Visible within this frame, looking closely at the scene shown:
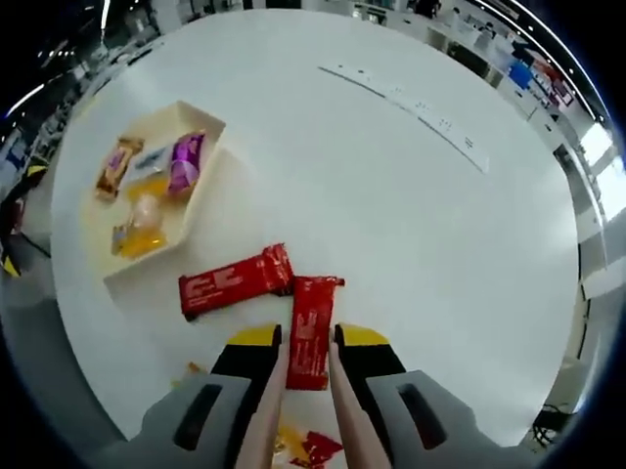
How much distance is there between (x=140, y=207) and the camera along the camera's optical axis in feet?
0.456

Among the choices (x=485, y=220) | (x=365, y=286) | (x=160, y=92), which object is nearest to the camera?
(x=365, y=286)

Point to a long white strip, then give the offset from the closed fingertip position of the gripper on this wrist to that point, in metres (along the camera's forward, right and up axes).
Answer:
[406,103], offset (0.103, 0.129, 0.248)

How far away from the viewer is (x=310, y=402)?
0.391 feet

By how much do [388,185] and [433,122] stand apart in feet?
0.506

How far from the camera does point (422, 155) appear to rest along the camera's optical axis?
7.74 inches

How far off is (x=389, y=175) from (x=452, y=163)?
3.94 inches

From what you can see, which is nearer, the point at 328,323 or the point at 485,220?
the point at 328,323

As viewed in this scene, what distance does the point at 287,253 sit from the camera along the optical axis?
158mm

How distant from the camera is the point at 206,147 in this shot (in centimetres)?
18.0

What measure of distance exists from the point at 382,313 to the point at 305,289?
0.063 m

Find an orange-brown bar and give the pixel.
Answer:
[117, 166]

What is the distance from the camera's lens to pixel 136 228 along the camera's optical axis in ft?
0.458

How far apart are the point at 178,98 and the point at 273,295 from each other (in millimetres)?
347

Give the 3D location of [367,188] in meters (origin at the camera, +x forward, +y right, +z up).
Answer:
(0.179, 0.052, 0.043)

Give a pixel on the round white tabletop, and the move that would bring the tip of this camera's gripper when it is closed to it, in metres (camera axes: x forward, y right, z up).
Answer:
(391, 225), offset (0.040, 0.059, 0.065)

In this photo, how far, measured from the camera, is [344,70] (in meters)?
0.255

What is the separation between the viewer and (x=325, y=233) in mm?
164

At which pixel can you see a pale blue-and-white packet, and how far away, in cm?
[149,158], 16.8 cm

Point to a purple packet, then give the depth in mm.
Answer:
[183,163], 158 mm

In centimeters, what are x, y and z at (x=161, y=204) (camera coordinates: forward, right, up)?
(15.4, -13.6, 2.9)

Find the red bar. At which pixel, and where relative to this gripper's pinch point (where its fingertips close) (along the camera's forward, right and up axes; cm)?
(310, 330), offset (0.3, -1.1, -0.9)

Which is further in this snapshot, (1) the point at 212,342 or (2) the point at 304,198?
(2) the point at 304,198
